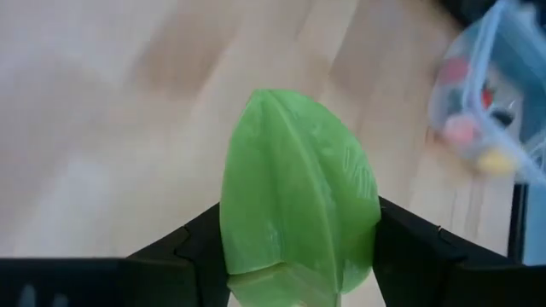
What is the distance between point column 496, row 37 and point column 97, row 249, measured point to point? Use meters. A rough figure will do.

0.48 m

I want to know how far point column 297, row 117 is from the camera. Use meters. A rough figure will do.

0.08 m

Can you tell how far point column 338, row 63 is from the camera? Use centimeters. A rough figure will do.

28 cm

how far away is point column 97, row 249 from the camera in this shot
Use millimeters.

168 mm

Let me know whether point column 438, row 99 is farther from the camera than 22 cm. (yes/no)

yes

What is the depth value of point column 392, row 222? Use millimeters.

77 mm

